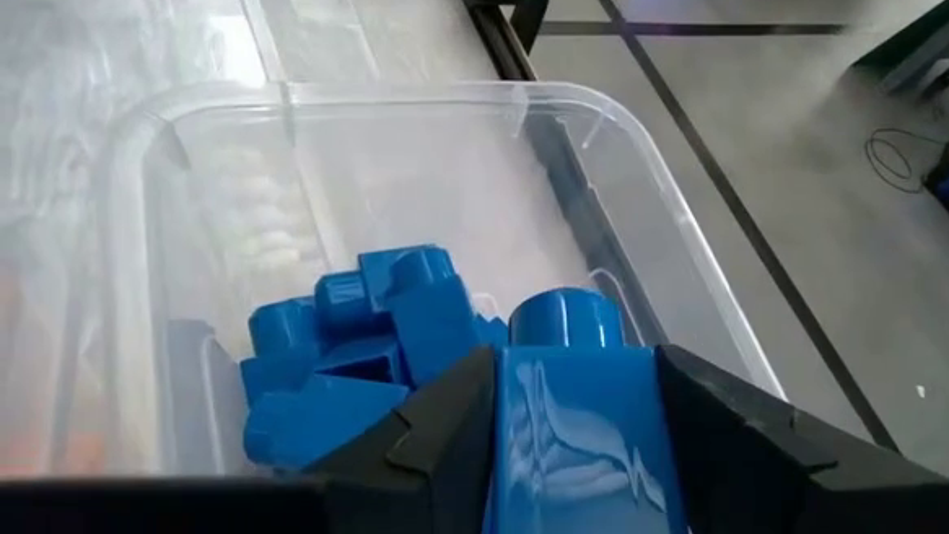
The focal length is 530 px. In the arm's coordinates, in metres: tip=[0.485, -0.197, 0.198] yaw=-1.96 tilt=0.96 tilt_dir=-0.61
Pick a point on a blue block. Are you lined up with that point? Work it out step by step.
Blue block: pixel (580, 440)
Where the gripper would land if lowered vertically: (570, 375)
Error right in the picture ≈ -0.004 m
Error up in the picture ≈ -0.017 m
Picture right, in the arm's axes = (cos(yaw), sin(yaw)) = (cos(-1.96), sin(-1.96)) = (-0.379, -0.925)
Picture up, in the arm's axes = (-sin(yaw), cos(yaw)) = (0.925, -0.379)
Move = error right × picture right + error up × picture up = -0.004 × (-0.379, -0.925) + (-0.017) × (0.925, -0.379) = (-0.014, 0.010) m
New position = tip + move = (0.485, -0.197) + (-0.014, 0.010) = (0.471, -0.187) m
Distance to move = √((-0.014)² + 0.010²) = 0.017 m
Lined up (within 0.02 m)? 0.017 < 0.02, so yes
